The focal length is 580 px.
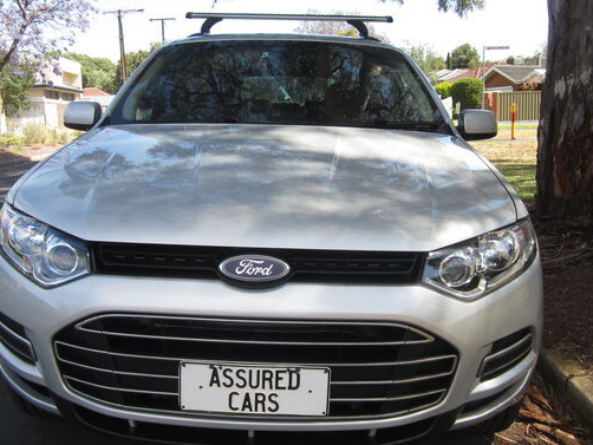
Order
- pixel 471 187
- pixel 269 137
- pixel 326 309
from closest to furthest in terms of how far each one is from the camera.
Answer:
1. pixel 326 309
2. pixel 471 187
3. pixel 269 137

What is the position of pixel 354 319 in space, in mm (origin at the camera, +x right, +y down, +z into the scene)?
(162, 269, 1621)

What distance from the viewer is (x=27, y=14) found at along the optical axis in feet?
63.8

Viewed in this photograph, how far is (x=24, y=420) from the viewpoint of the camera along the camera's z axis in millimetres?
2412

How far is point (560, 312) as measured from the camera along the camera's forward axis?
3.28 m

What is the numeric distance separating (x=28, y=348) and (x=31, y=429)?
783 mm

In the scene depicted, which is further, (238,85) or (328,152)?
(238,85)

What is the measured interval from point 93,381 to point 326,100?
192cm

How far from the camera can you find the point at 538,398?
277 cm

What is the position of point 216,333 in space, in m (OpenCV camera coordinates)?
(-0.23, 0.32, 1.65)

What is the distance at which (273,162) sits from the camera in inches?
88.3

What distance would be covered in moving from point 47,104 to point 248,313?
43.2 metres

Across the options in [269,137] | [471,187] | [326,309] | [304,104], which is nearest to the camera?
[326,309]

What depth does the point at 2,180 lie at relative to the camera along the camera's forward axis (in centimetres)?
1257

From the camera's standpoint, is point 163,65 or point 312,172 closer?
point 312,172

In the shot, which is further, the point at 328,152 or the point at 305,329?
the point at 328,152

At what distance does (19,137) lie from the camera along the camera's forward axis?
26.9 meters

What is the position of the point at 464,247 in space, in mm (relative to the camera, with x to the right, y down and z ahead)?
(516, 76, 1807)

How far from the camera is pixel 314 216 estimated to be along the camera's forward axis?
6.00 ft

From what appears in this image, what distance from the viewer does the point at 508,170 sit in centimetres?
1029

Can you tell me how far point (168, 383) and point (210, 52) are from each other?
7.20 ft

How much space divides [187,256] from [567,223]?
3594 millimetres

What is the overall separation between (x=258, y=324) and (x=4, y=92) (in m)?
39.4
